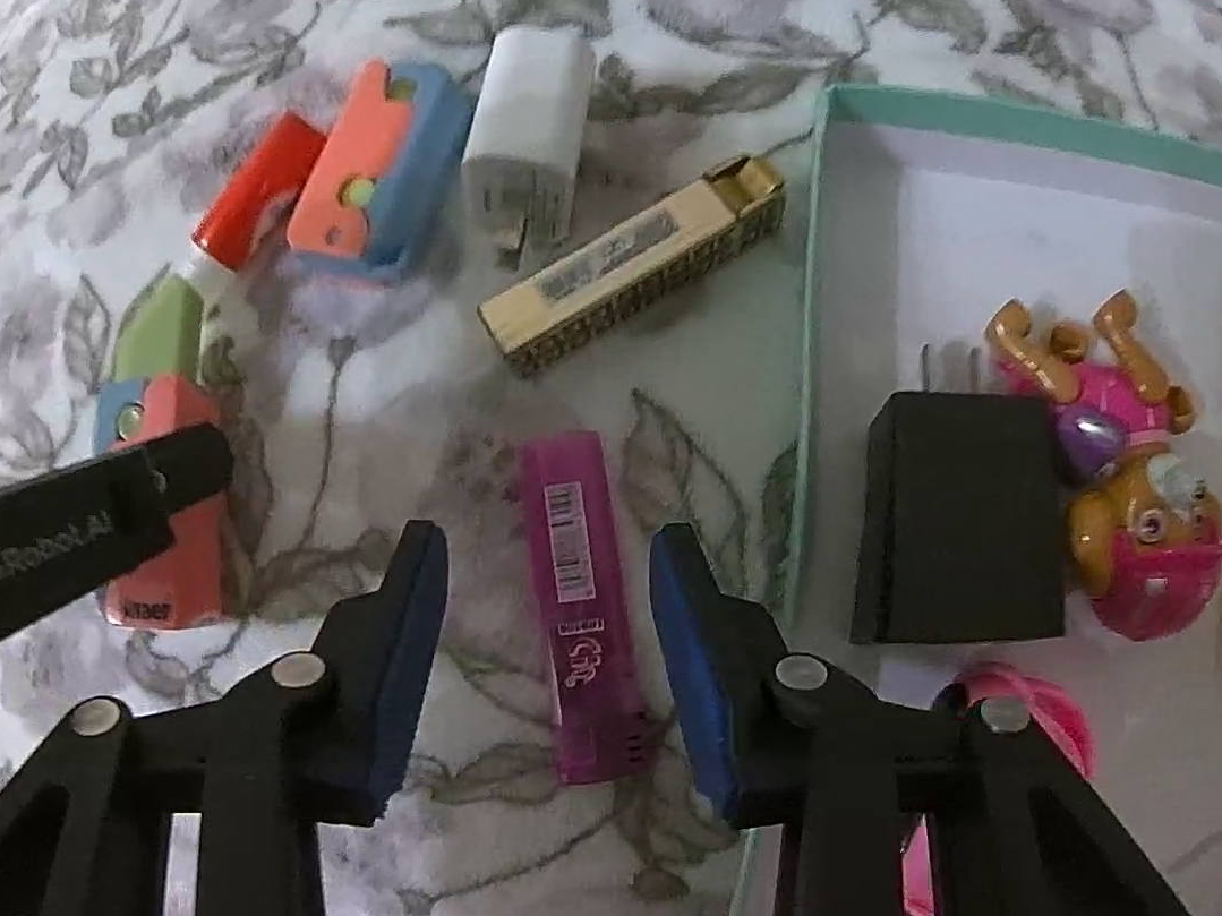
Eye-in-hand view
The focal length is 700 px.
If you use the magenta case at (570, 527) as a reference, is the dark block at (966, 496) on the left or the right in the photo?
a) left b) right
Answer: b
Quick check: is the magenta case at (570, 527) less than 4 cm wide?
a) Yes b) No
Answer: a
